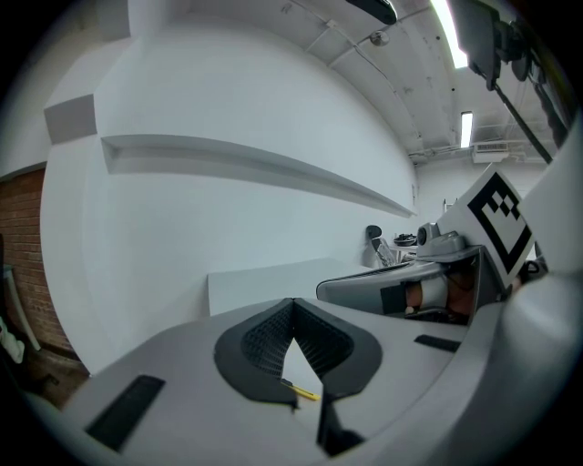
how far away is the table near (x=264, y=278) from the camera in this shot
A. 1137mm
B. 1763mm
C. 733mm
C.
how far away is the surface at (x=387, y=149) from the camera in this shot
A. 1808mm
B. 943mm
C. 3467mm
A.
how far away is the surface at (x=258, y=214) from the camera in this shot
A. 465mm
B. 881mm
B.
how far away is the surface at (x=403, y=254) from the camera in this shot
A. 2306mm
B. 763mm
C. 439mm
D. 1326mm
A.
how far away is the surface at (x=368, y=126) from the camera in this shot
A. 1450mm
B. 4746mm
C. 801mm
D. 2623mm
A.
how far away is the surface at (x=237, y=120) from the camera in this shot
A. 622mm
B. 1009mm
A.
